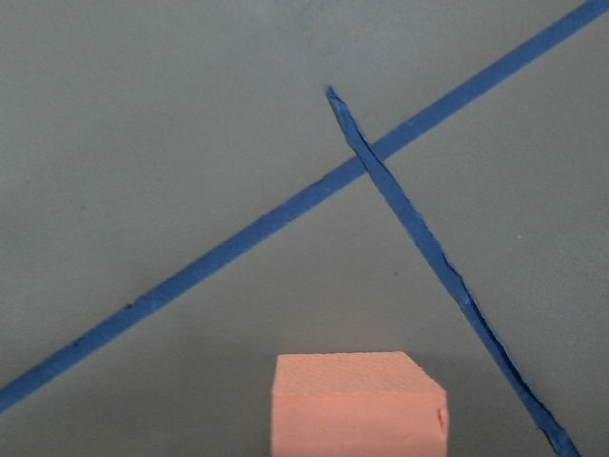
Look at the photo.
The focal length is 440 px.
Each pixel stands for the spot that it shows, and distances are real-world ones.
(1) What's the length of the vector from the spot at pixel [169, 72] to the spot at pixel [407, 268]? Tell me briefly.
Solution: 130 mm
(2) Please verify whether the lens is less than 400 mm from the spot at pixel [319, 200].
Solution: Yes
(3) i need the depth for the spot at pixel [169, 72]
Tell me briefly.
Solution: 186 mm, roughly.
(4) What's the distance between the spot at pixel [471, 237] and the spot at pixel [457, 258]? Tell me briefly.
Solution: Best guess: 11 mm.
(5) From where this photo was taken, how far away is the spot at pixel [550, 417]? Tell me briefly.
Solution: Roughly 190 mm.
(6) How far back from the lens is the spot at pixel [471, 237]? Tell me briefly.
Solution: 188 mm.
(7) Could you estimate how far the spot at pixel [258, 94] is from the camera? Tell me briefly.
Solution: Roughly 186 mm from the viewpoint.
